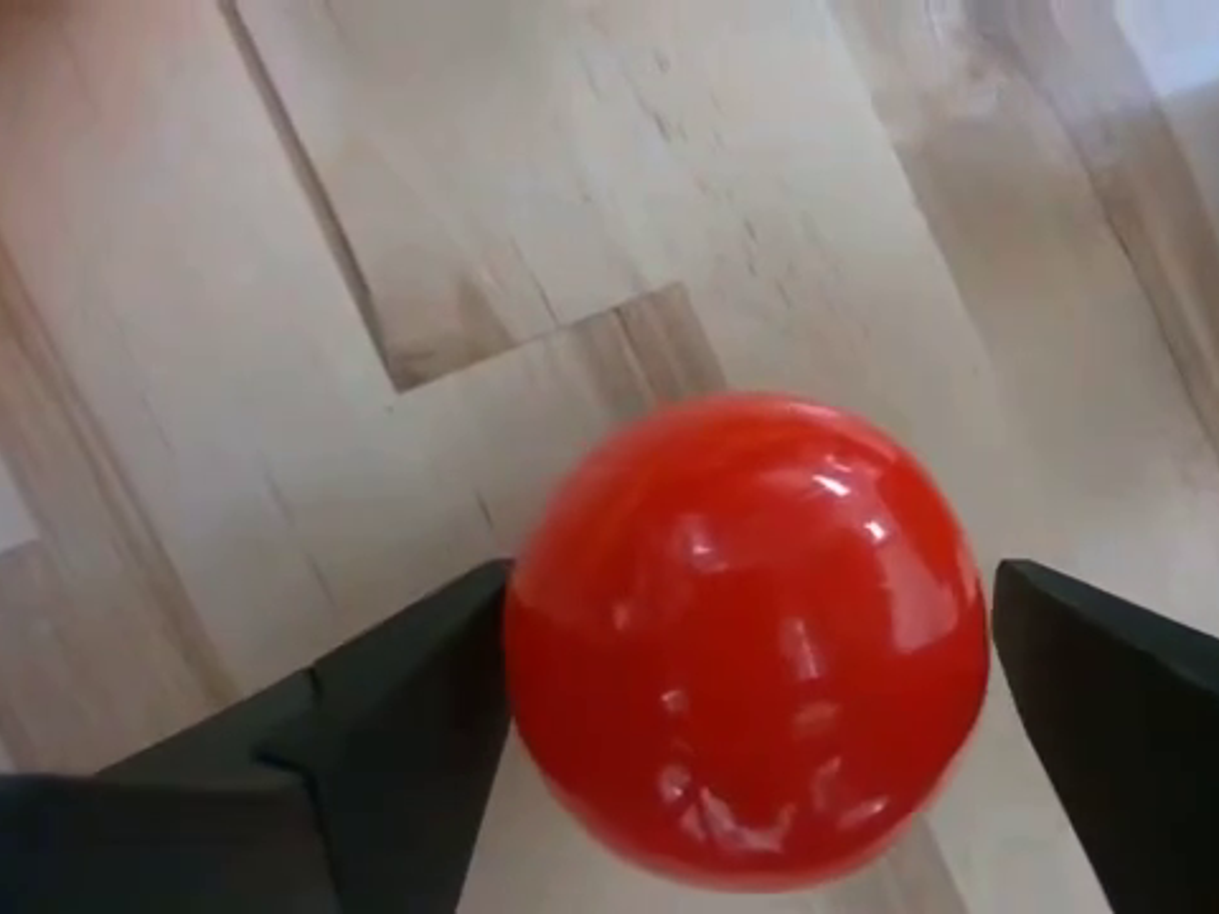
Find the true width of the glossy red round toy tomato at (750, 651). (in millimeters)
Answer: 51 mm
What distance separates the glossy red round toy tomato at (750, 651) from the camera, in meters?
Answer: 0.082 m
